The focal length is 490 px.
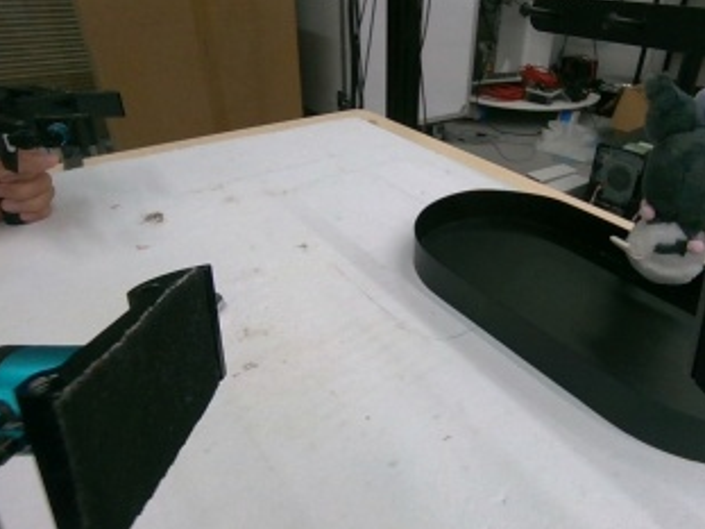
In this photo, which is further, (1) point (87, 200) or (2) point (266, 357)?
(1) point (87, 200)

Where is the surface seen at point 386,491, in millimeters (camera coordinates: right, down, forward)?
(17, 108, 234)

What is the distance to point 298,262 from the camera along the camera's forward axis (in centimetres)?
41.1

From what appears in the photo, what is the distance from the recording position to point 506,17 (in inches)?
111.92

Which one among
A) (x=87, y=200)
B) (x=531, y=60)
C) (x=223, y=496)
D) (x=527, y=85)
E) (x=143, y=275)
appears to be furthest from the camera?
(x=531, y=60)

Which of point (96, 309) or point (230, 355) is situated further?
point (96, 309)

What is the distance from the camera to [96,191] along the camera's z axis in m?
0.542

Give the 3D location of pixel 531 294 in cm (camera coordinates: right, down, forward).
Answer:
(13.4, 2.2, 35.8)

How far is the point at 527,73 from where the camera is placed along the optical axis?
2774 mm

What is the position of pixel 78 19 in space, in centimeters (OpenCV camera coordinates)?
(-89.9, -80.9, 170.9)

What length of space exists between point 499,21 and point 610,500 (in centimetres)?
312.7

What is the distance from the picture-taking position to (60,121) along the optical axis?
0.402m

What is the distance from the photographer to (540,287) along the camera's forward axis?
36.5 centimetres

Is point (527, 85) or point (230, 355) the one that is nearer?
point (230, 355)

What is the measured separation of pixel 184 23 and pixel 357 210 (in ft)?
5.536

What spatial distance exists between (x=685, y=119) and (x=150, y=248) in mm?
411

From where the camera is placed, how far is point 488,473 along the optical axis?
0.238 meters

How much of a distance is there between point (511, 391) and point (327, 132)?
1.651ft

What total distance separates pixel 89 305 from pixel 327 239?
0.187 metres

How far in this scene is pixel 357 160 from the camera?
603 mm

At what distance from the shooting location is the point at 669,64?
2.630 meters

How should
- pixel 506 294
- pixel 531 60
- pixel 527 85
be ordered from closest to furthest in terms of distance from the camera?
pixel 506 294 → pixel 527 85 → pixel 531 60

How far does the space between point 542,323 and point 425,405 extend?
0.111 m
